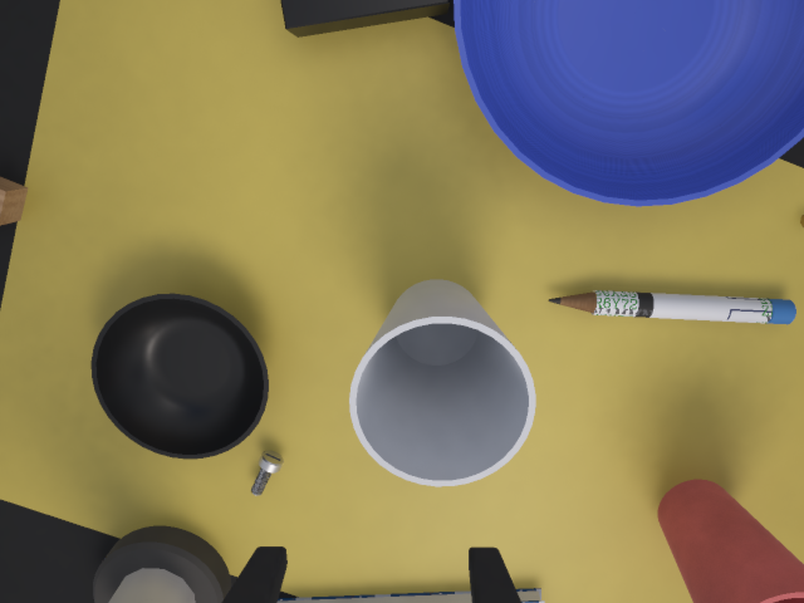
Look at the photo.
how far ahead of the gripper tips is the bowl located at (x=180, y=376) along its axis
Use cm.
24.7cm.

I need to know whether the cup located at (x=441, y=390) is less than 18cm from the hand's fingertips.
No.

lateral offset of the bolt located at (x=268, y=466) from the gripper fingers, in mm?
87mm to the left.

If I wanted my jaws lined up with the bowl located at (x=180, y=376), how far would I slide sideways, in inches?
5.6in to the left.

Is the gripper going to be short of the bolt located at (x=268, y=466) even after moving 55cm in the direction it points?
No.

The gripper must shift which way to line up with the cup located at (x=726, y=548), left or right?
Right.

